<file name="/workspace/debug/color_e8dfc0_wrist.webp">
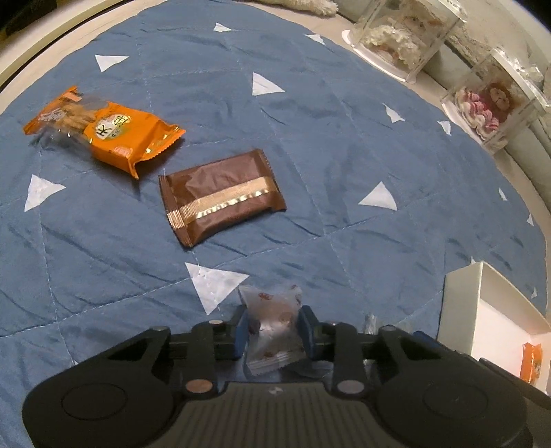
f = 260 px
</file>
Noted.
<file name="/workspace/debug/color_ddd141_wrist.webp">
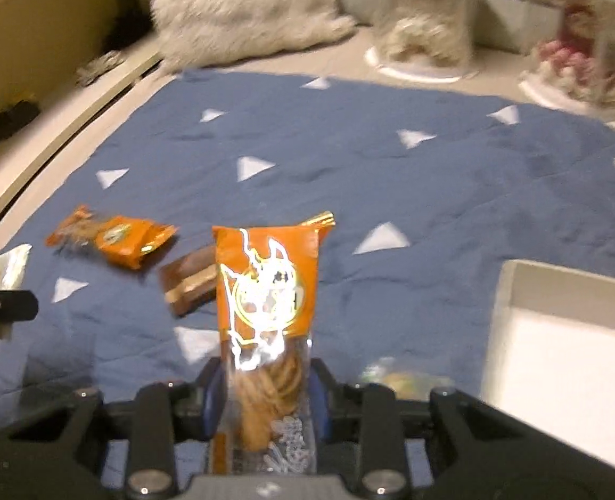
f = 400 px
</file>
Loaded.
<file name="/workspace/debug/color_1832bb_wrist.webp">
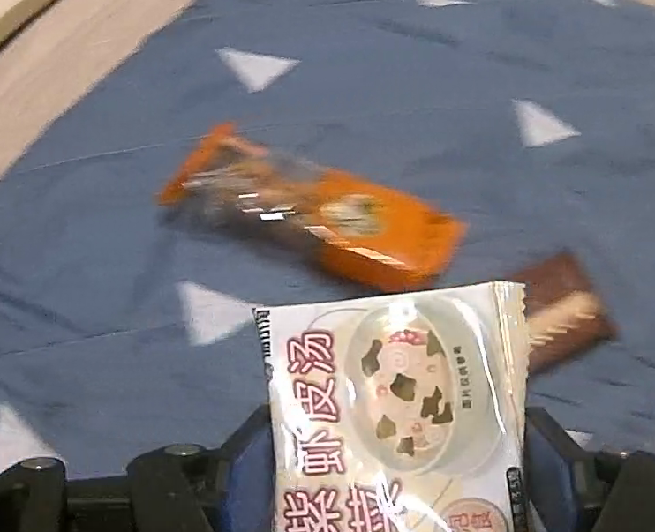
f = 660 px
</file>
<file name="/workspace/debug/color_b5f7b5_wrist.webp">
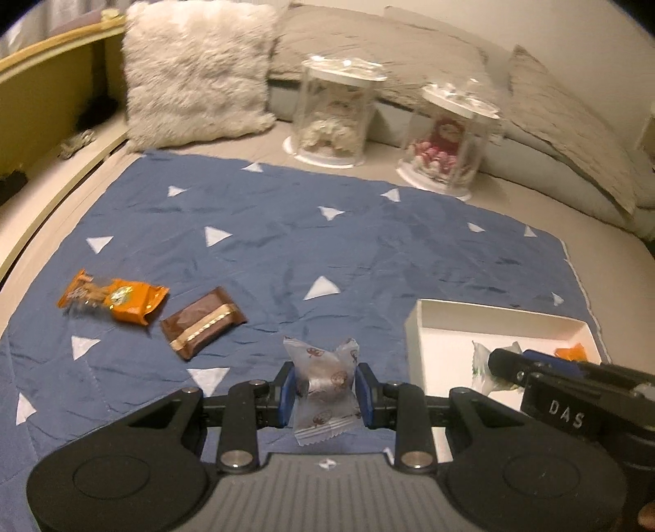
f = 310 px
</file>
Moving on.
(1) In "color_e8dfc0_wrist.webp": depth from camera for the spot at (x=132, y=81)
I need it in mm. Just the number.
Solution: 180
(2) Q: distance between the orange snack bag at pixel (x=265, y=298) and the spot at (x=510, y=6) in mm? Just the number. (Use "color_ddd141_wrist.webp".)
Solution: 779
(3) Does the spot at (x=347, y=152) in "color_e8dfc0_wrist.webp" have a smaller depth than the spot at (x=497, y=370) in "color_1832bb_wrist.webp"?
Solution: Nope.
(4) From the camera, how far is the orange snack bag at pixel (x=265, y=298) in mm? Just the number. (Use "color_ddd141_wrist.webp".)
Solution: 136
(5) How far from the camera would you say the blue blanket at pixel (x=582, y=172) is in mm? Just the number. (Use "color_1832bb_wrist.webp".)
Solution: 381
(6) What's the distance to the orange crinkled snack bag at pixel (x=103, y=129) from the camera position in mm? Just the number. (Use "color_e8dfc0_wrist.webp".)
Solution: 138
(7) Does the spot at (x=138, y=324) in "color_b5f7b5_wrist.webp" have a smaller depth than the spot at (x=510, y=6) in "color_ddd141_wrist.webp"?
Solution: Yep.
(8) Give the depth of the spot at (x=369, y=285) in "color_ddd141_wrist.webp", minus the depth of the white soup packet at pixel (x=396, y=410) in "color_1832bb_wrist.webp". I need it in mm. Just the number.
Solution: 190
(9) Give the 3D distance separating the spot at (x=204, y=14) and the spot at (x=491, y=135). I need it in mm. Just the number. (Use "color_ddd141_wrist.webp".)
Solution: 490
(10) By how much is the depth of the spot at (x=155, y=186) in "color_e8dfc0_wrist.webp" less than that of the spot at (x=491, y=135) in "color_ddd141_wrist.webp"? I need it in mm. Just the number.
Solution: 259
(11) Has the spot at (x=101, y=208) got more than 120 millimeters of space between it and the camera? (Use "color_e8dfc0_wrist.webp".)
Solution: Yep.
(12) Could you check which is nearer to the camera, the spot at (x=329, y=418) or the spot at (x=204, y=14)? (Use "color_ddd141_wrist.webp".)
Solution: spot at (x=329, y=418)
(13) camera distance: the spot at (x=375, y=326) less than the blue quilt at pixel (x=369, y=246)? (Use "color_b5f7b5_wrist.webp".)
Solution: Yep.
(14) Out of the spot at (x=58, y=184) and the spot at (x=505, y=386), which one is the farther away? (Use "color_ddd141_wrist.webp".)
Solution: spot at (x=58, y=184)
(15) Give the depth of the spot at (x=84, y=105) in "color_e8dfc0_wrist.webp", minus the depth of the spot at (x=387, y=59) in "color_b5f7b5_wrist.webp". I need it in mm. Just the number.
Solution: -487
